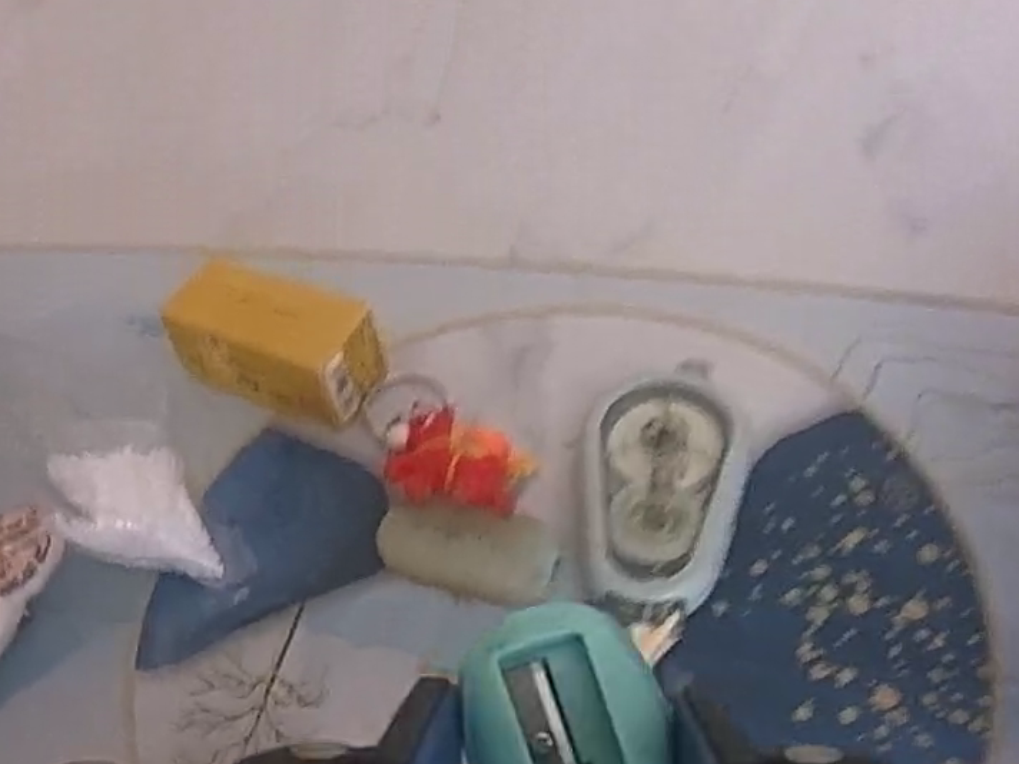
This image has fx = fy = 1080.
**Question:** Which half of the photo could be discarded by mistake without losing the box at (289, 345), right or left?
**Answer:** right

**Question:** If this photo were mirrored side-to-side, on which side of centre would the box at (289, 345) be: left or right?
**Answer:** right

